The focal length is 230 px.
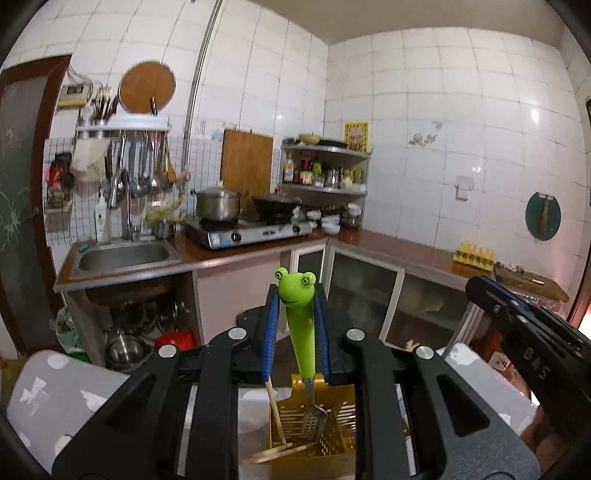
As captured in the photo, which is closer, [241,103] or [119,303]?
[119,303]

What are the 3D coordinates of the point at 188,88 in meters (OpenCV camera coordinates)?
(-0.687, -0.946, 1.127)

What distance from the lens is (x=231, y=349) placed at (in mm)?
70

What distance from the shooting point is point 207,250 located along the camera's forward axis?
104.2cm

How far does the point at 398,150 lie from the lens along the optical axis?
163.5 cm

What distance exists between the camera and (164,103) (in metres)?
1.041

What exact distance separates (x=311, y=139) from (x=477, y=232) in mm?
1450

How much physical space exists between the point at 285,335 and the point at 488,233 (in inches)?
64.68

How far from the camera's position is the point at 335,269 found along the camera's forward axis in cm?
152.7

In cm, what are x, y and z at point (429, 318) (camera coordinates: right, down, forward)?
(78.3, 48.8, 110.7)

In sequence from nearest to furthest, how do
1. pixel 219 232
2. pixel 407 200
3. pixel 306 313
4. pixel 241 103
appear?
pixel 306 313, pixel 219 232, pixel 241 103, pixel 407 200

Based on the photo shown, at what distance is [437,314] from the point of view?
106.9 cm

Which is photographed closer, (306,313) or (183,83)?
(306,313)

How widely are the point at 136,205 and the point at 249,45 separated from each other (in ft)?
4.741

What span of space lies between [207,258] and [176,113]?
3.107ft

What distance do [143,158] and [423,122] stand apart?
6.457ft

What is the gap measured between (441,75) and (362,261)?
1652 millimetres

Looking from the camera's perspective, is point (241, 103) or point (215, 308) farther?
point (241, 103)

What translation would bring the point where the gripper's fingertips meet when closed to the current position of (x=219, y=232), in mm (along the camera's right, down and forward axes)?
(-356, -49, 904)

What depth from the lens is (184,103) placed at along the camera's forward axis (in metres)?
1.149

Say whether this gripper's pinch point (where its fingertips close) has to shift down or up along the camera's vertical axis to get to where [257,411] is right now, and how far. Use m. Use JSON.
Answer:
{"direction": "down", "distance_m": 0.250}

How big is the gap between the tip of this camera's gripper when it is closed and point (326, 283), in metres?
1.478

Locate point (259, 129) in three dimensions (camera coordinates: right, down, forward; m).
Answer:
(-0.276, -0.811, 1.609)

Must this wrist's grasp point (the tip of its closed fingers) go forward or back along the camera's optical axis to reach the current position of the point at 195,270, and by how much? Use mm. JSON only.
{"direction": "forward", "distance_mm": 775}

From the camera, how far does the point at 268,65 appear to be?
1.485 m

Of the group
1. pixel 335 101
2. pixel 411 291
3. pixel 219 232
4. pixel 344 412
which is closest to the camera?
pixel 344 412

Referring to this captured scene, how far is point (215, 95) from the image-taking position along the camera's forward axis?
4.186 feet
